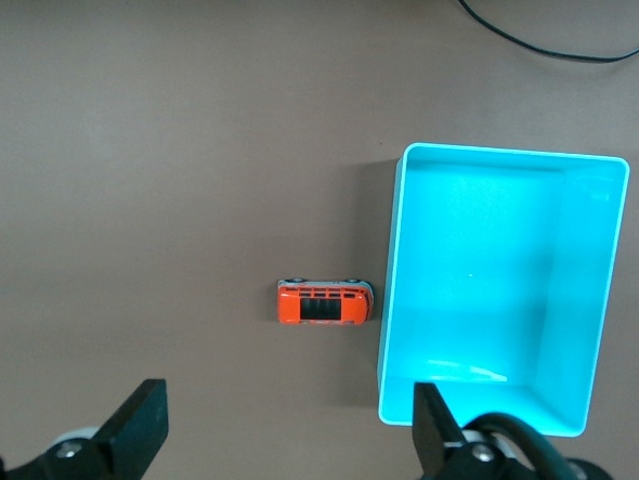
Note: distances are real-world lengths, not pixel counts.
point-to-point distance the spot at [416, 257]–the spot at [629, 450] = 41.6 cm.
estimated depth of the spot at [65, 134] = 53.6 cm.
measured distance the spot at [414, 351] to the spot at [111, 256] = 43.0 cm.
the spot at [629, 450] distance to camera = 58.8 cm.
the spot at [416, 257] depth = 55.4 cm.
the spot at [111, 256] distance from viewpoint = 55.9 cm.
estimated depth of the spot at [621, 462] = 59.1 cm.
